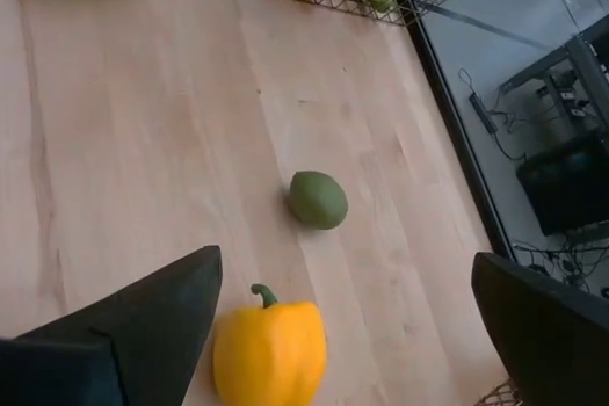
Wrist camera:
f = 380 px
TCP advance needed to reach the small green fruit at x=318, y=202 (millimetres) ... 217
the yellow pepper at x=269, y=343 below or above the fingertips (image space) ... below
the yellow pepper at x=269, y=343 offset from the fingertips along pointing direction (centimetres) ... 9
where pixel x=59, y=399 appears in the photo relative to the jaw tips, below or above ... below
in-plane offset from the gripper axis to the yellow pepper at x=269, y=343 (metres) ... left: 0.04 and down: 0.11
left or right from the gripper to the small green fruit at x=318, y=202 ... left
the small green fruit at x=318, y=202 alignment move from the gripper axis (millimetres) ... left: 11 and down: 64
